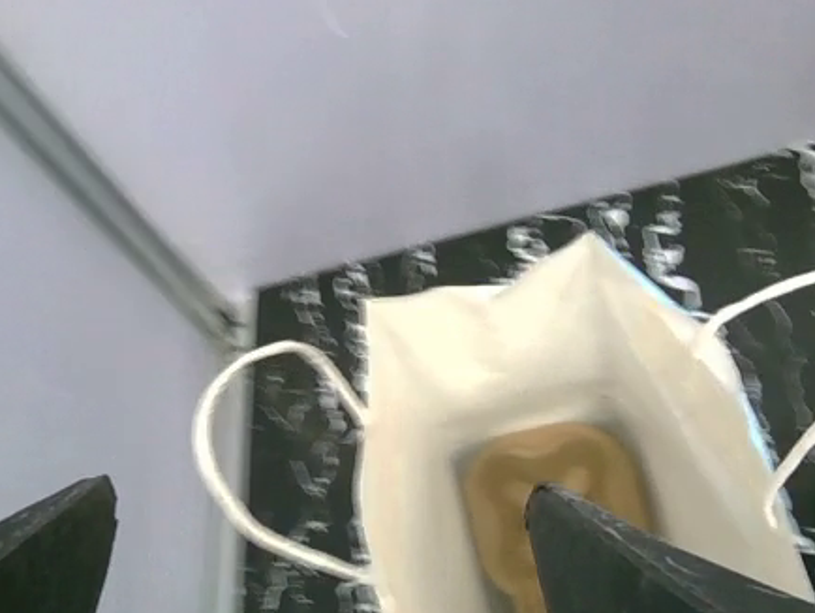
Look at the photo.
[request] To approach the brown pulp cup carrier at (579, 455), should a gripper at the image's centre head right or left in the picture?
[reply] Right
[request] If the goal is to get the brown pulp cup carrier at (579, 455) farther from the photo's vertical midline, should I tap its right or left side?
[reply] Left
